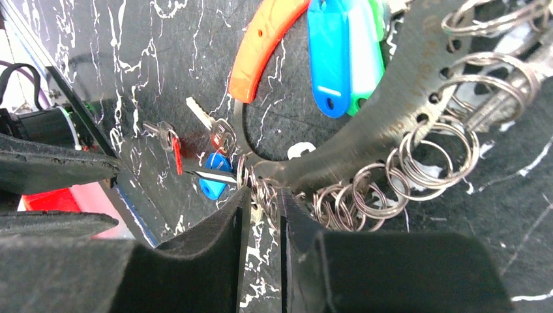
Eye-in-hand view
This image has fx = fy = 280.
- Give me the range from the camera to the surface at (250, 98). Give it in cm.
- About 15.5 centimetres
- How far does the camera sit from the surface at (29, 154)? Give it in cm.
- About 12.9 centimetres
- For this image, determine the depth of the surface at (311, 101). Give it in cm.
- About 13.4 centimetres
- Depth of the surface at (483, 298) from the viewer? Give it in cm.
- About 2.9 centimetres
